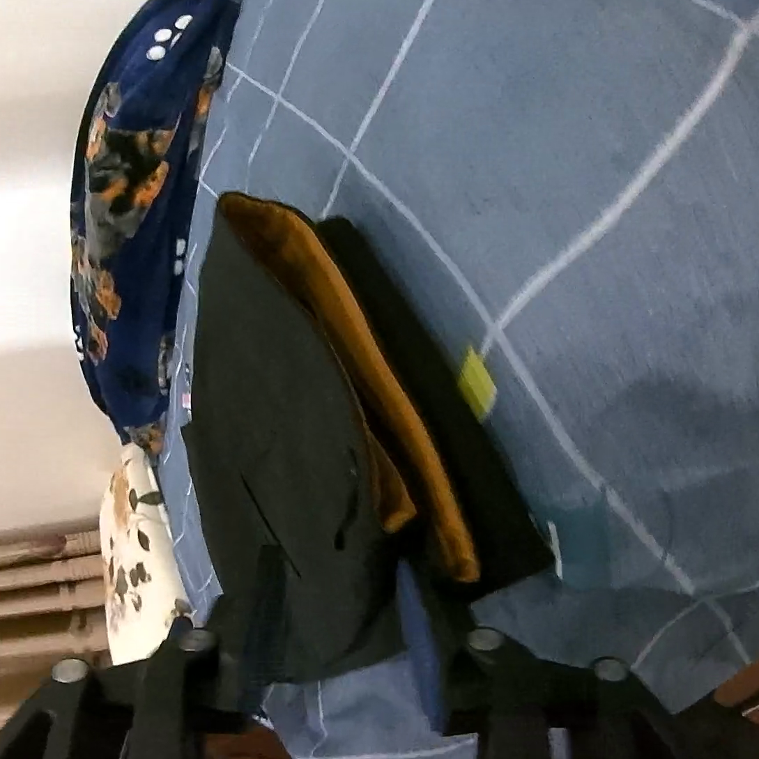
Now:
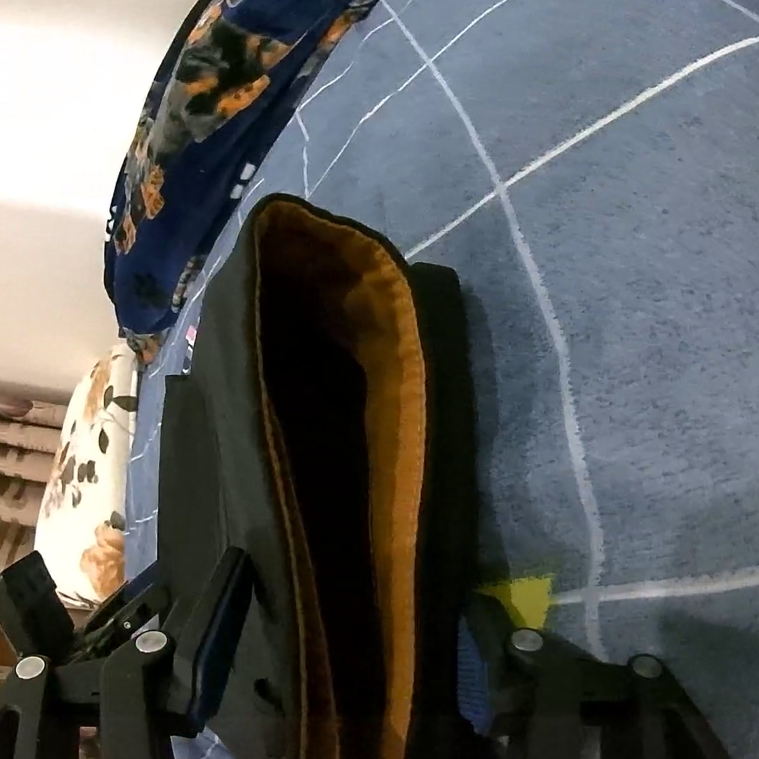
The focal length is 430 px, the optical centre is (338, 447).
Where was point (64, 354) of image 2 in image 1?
[79, 481]
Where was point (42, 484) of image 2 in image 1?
[101, 606]
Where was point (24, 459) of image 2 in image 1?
[76, 590]
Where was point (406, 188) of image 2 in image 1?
[297, 189]
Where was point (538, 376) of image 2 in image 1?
[412, 242]
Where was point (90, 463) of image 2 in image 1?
[139, 565]
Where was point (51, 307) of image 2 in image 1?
[52, 440]
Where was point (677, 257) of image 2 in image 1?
[452, 124]
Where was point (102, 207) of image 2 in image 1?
[66, 330]
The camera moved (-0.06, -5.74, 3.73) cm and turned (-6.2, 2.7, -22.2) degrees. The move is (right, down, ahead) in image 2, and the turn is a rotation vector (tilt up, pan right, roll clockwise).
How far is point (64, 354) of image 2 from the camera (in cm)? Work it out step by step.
In image 1: (79, 481)
Lens distortion: too large to triangulate
Depth: about 98.2 cm
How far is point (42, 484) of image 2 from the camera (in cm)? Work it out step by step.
In image 1: (101, 606)
Lens distortion: too large to triangulate
Depth: about 106.6 cm
